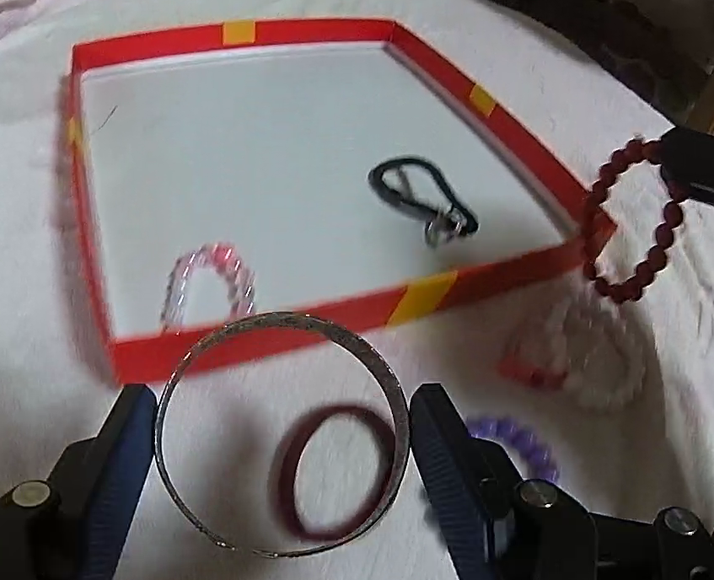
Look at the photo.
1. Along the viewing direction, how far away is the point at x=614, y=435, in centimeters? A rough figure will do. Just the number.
21
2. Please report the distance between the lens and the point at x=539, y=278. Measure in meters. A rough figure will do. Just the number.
0.26
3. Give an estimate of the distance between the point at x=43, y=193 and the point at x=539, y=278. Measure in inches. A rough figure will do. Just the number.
11
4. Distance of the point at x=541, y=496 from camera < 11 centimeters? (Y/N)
Y
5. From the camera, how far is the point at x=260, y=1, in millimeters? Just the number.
485
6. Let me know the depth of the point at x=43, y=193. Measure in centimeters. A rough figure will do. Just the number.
24
